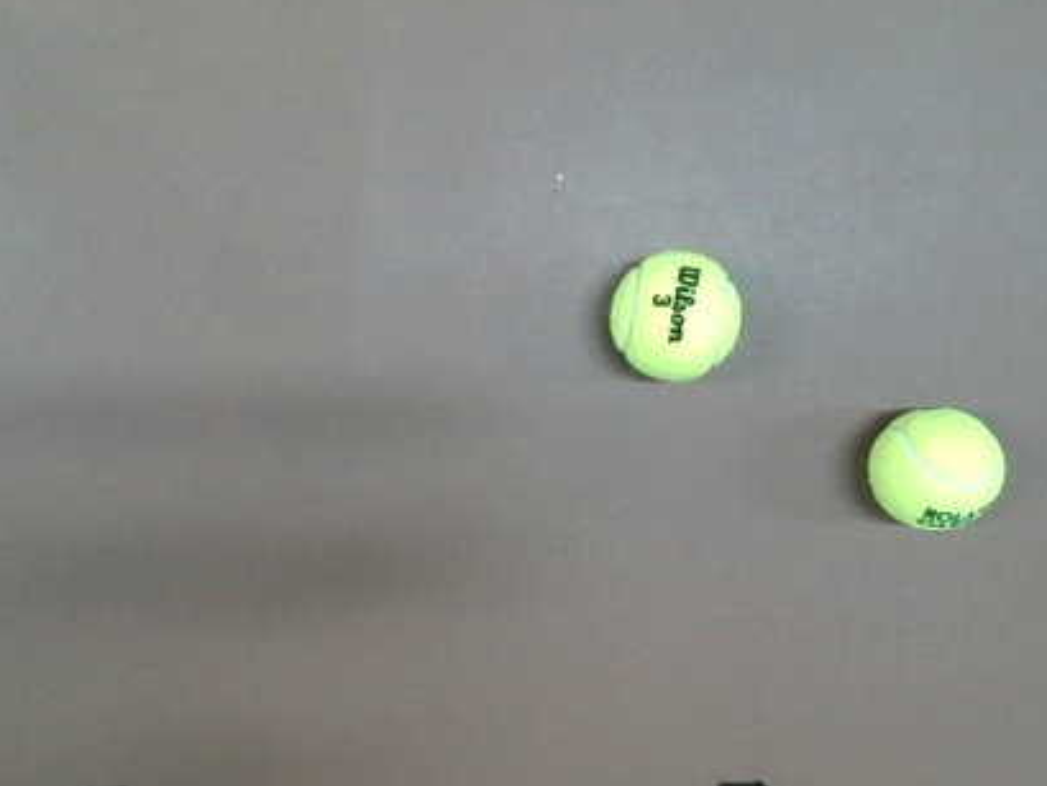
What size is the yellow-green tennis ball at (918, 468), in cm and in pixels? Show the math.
Physical size ≈ 6.8 cm
Edge pixels: (869, 468), (1004, 468)
Apparent size = 1004 - 869 = 135 px
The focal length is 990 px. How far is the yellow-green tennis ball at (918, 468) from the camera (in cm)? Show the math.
Depth = focal length * physical size / apparent size = 990 * 6.8 / 135 = 49.9 cm
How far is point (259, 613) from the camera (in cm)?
59.2
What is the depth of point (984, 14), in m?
0.535
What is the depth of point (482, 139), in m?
0.551
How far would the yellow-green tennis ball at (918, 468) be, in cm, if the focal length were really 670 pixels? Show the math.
Depth = focal length * physical size / apparent size = 670 * 6.8 / 135 = 33.7 cm
